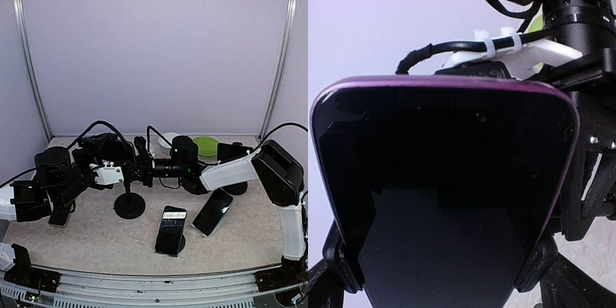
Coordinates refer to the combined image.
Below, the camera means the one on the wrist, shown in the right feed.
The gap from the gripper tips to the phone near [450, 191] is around 4.6 centimetres.
